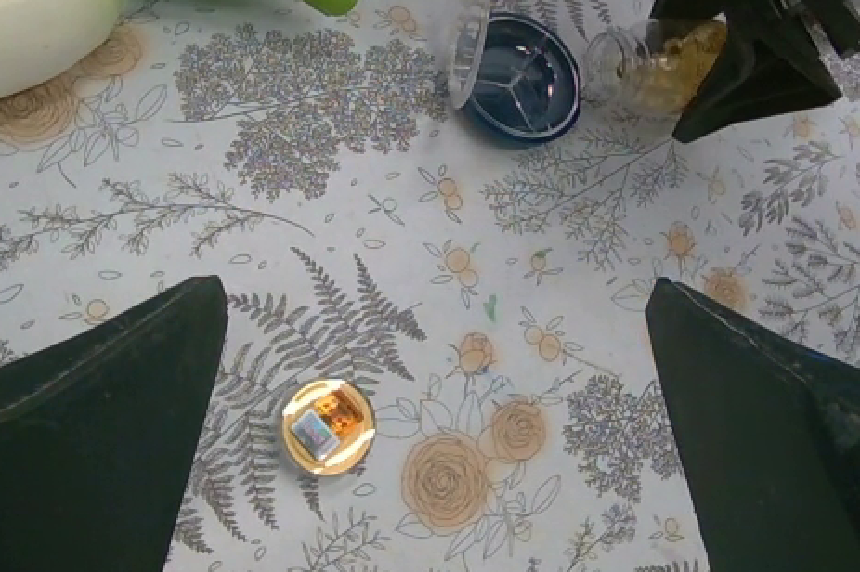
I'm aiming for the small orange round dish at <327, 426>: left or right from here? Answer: left
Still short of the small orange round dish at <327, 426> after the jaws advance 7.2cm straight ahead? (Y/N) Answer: N
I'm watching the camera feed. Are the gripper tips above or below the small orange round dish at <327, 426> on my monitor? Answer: above
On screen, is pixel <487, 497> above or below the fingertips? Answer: below
